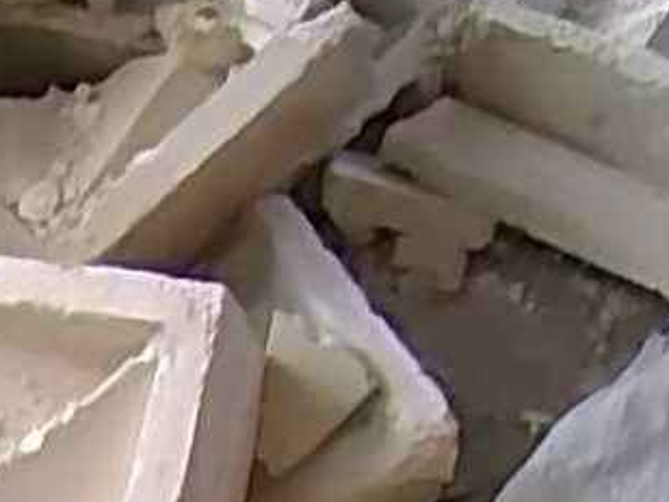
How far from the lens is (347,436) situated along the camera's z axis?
0.717 meters

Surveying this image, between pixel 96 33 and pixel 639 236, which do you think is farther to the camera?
pixel 639 236

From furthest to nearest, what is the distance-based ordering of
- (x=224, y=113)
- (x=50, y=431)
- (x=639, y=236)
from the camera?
(x=639, y=236), (x=224, y=113), (x=50, y=431)

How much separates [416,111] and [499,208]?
0.104 meters

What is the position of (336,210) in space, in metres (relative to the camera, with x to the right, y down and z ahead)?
(0.001, -0.022, 0.885)

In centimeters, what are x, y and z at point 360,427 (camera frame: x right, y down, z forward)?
(1.1, 7.7, 71.7)

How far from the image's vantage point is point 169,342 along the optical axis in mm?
643

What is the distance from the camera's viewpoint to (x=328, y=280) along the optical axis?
0.765 metres

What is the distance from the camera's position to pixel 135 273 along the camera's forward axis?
0.653 metres

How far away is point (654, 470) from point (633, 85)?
0.248 m

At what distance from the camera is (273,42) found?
766 millimetres

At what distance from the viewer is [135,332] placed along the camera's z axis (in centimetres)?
65.4

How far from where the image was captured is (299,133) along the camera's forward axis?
30.85 inches

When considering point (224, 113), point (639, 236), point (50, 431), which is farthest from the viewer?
point (639, 236)

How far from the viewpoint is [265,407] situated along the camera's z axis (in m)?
0.716

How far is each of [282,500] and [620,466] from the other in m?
0.171

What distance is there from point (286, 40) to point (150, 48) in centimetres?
8.2

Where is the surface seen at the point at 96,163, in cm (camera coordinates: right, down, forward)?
(-11.2, -4.1, 76.7)

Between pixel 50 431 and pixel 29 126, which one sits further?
pixel 29 126

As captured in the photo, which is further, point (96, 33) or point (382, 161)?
point (382, 161)

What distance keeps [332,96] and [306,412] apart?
153 mm

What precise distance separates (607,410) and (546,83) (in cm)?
22.9

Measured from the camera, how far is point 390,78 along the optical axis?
1015 mm
